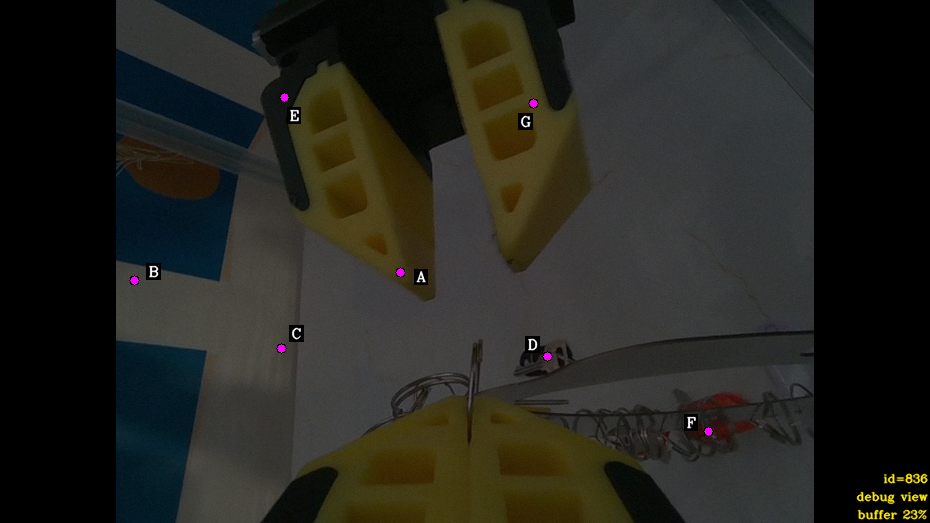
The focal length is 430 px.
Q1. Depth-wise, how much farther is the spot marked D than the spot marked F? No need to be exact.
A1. about 99 mm

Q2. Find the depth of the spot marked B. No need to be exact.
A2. about 644 mm

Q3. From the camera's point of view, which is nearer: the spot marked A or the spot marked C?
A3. the spot marked A

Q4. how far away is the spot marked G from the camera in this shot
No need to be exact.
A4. about 96 mm

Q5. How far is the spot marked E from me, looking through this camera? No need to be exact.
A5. about 117 mm

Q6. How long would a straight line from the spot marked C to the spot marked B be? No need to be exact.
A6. about 240 mm

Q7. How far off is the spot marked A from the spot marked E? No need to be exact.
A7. about 61 mm

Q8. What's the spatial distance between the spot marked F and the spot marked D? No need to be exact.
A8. about 120 mm

